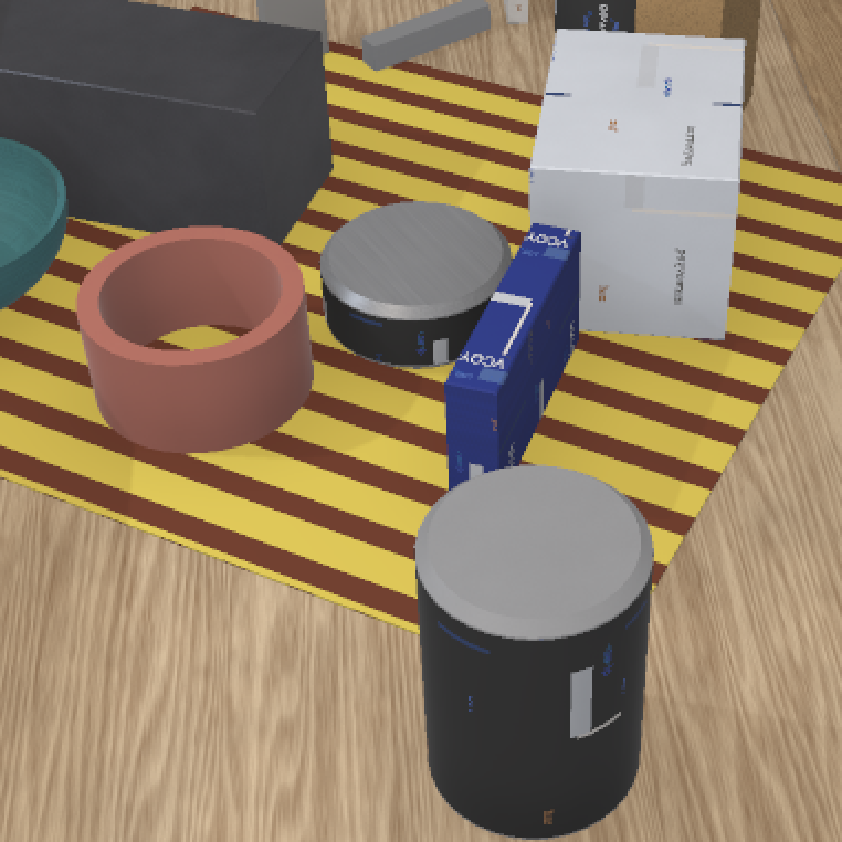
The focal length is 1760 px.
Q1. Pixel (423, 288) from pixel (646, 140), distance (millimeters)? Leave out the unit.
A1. 114

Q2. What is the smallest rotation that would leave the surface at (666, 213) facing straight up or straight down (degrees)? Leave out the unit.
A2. 90

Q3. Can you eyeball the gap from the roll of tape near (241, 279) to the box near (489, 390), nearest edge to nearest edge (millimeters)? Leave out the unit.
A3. 79

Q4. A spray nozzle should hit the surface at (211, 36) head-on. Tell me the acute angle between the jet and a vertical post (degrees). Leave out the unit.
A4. 0

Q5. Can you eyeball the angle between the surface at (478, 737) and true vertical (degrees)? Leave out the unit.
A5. 0

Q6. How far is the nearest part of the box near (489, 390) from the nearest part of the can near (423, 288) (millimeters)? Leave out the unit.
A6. 11

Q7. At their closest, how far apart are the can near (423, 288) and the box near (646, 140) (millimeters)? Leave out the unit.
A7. 9

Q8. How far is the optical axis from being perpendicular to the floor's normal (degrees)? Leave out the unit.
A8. 42

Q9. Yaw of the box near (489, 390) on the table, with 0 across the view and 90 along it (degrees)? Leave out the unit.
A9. 69

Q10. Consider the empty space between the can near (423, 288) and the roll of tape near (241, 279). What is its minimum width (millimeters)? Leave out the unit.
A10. 12

